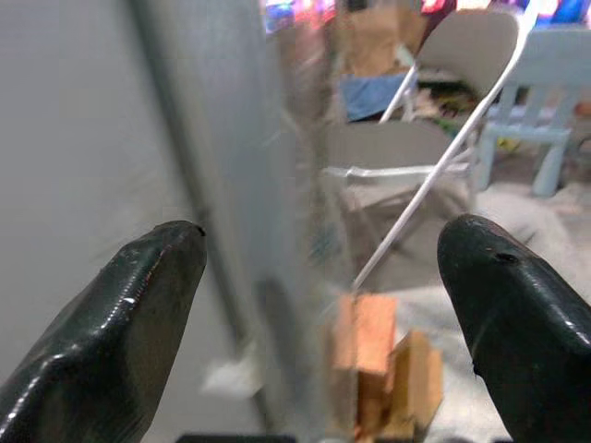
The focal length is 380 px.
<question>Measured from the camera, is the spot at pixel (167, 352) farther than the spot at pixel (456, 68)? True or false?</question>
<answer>False.</answer>
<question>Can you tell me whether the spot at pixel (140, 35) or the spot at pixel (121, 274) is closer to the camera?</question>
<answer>spot at pixel (121, 274)</answer>
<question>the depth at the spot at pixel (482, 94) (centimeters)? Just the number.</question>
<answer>84.2</answer>
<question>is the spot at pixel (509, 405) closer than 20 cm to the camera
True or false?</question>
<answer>True.</answer>
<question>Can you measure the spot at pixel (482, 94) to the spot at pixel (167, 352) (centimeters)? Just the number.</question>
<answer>93.9</answer>
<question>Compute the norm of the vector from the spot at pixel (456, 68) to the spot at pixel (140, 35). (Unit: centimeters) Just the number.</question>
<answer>100.4</answer>
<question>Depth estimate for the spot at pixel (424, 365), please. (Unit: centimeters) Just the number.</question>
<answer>85.4</answer>
